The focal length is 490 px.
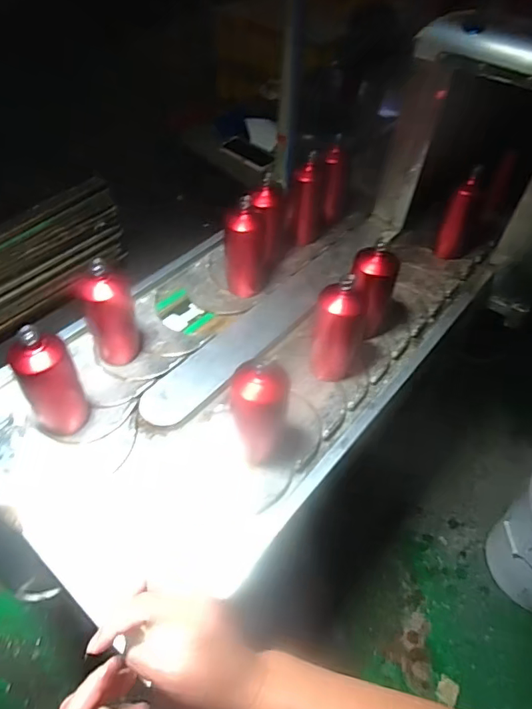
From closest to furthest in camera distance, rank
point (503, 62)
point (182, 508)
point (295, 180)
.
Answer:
point (182, 508) → point (503, 62) → point (295, 180)

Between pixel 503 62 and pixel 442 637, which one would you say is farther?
pixel 442 637

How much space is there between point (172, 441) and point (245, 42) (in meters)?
1.932

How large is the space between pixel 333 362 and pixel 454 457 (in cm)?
96.1

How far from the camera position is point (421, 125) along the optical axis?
3.267ft

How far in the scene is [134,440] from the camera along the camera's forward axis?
2.598ft

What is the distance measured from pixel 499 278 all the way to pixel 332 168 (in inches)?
17.48

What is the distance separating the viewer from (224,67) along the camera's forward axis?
2151 mm

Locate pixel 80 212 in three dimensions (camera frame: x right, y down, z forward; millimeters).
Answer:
(-667, -510, 1730)

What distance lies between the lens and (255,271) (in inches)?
39.30

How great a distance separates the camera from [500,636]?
1.271 m

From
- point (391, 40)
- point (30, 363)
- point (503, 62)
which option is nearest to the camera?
point (30, 363)

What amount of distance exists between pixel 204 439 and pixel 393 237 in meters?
0.680

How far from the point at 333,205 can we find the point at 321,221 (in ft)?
0.152

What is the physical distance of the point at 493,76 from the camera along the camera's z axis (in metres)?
0.864

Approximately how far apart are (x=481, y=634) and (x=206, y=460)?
3.199 feet

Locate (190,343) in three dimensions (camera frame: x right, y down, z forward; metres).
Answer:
(-0.144, -0.022, 0.928)

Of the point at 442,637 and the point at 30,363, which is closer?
the point at 30,363

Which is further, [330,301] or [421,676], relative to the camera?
[421,676]

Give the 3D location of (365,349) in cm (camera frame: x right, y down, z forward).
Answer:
(19.1, -1.0, 94.5)

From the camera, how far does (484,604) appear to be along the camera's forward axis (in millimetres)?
1322

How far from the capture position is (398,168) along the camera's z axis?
3.549 feet

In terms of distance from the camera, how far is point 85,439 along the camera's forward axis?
2.572 feet
